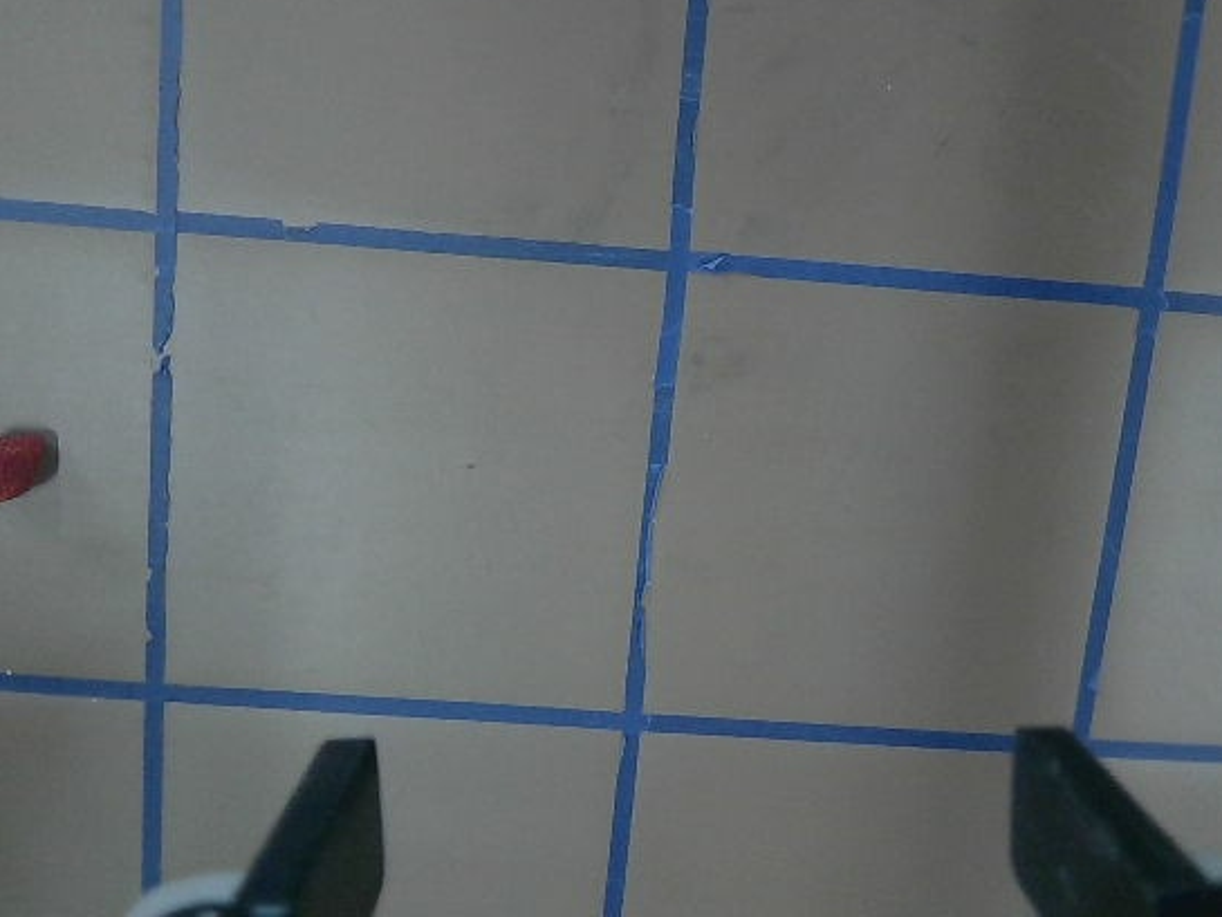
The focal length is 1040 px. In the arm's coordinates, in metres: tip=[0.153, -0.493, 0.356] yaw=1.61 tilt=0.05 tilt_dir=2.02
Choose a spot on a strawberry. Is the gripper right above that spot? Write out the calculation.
Strawberry: at (3, 467)
Where the gripper would land: (612, 438)
Offset right in the image ≈ -0.283 m
Offset up in the image ≈ -0.003 m
Image right, in the arm's axes = (cos(yaw), sin(yaw)) = (cos(1.61), sin(1.61)) = (-0.039, 0.999)
Image up, in the arm's axes = (-sin(yaw), cos(yaw)) = (-0.999, -0.039)
Move = offset right · image right + offset up · image up = -0.283 · (-0.039, 0.999) + (-0.003) · (-0.999, -0.039) = (0.014, -0.283) m
Goal = tip + move = (0.153, -0.493) + (0.014, -0.283) = (0.167, -0.776) m
Length of the move = √(0.014² + (-0.283)²) = 0.283 m
Lined up (within 0.02 m)? 0.283 ≥ 0.02, so no
